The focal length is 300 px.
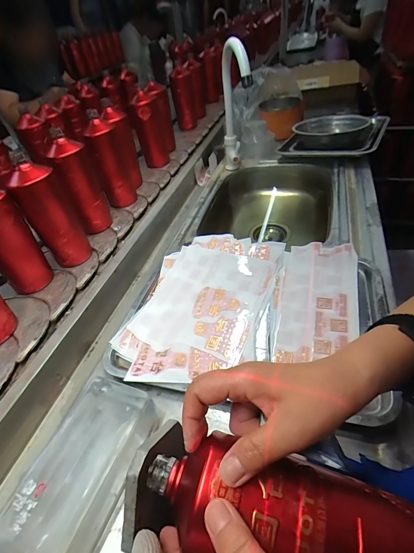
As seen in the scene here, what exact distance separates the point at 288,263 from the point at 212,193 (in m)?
0.35

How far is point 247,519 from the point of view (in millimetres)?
189

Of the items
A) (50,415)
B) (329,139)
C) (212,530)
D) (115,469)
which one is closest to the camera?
(212,530)

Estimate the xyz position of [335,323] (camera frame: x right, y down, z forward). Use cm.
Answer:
(18.4, 6.8, 43.4)

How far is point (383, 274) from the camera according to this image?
1.609 feet

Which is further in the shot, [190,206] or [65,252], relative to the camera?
[190,206]

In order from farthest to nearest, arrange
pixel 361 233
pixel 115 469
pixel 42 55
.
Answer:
1. pixel 42 55
2. pixel 361 233
3. pixel 115 469

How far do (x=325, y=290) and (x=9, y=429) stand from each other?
487mm

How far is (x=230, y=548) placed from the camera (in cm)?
16.7

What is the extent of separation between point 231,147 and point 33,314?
644mm

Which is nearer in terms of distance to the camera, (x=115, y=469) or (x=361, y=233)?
(x=115, y=469)

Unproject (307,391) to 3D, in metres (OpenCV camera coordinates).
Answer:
(0.069, 0.079, 0.208)

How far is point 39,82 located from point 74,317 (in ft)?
5.13

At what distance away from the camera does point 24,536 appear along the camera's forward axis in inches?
10.74

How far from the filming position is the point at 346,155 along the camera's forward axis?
2.523 ft

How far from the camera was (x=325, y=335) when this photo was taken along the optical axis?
42.4 cm

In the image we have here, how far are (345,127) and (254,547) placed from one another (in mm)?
1021

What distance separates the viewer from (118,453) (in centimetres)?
32.3

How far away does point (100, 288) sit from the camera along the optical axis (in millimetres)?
528

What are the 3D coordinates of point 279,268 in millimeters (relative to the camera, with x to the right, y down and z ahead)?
(127, -14, 535)

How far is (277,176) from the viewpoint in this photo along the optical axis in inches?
35.39

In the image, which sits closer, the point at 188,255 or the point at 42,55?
the point at 188,255

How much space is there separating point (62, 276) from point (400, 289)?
1160 millimetres
